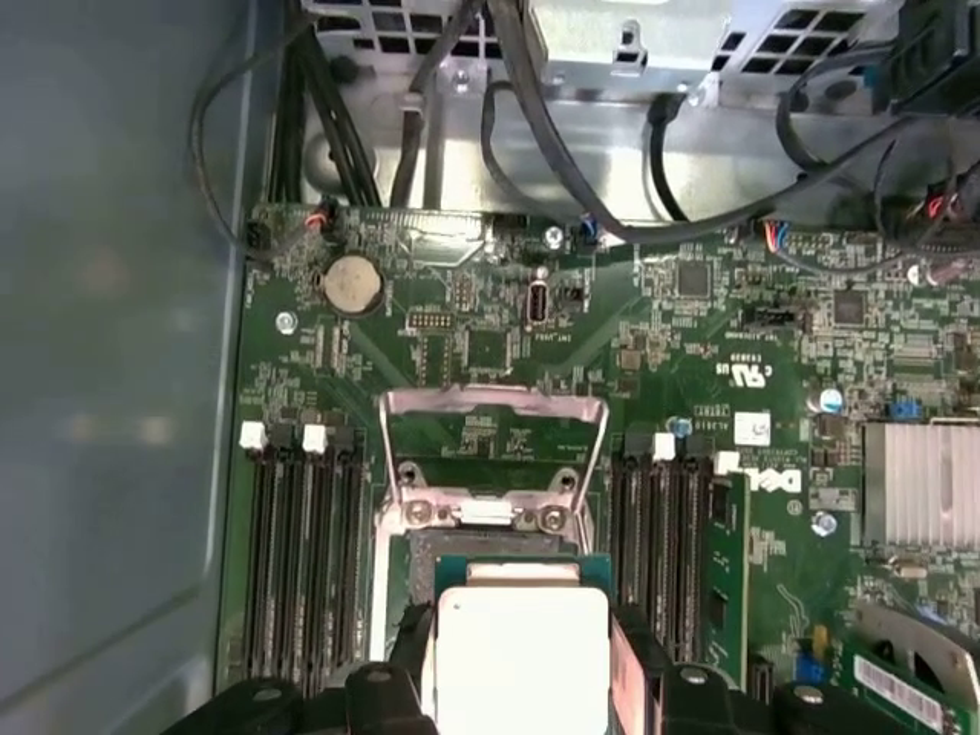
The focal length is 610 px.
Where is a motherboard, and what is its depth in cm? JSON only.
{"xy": [746, 427], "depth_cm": 21.7}
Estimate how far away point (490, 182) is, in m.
0.237
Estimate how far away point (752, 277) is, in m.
0.222
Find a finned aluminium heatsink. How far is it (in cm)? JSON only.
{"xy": [921, 466], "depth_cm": 20.5}
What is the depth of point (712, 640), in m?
0.200
